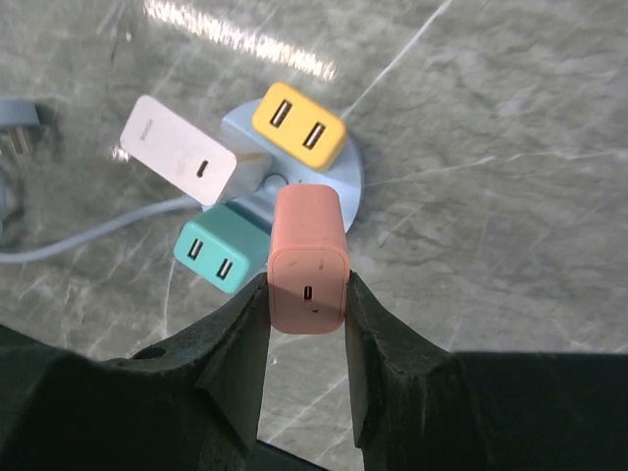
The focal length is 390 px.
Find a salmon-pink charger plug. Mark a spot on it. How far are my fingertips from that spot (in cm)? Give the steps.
Where the fingertips would meet: pixel (307, 281), depth: about 14.9 cm
Salmon-pink charger plug: pixel (308, 260), depth: about 12.6 cm
Ahead = object depth - fingertip depth = 12.6 - 14.9 = -2.3 cm
Right of the fingertips: about 0.1 cm
Down from the fingertips: about -1.0 cm
Distance = sqrt(ahead^2 + right^2 + down^2) = sqrt((-2.3)^2 + 0.1^2 + (-1.0)^2) = 2.5 cm
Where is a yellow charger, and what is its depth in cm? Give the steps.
Pixel: (295, 123)
Edge pixels: (285, 150), (315, 103)
Size in pixels = sqrt((315 - 285)^2 + (150 - 103)^2) = 56 px
Physical size: about 2.5 cm
Depth = focal length * physical size / size in pixels = 390 * 2.5 / 56 = 17.4 cm
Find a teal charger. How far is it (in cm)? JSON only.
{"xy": [221, 245], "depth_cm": 19.1}
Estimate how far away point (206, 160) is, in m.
0.173
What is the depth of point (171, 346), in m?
0.078
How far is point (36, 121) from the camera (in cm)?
26.7
